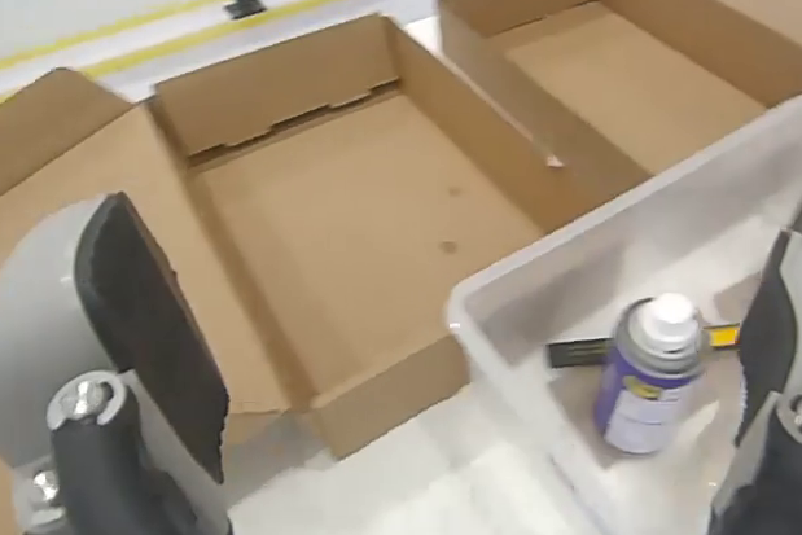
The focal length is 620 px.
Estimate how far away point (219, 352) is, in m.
0.324
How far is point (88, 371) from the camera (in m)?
0.091
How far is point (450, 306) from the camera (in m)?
0.301
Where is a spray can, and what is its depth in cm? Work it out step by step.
Position in the image: (652, 369)
Opposite edges: (605, 364), (697, 383)
Apparent span = sqrt((697 - 605)^2 + (383 - 364)^2) = 94 px
Actual span ≈ 4.2 cm
Distance = focal length * actual span / apparent span = 620 * 4.2 / 94 = 27.7 cm
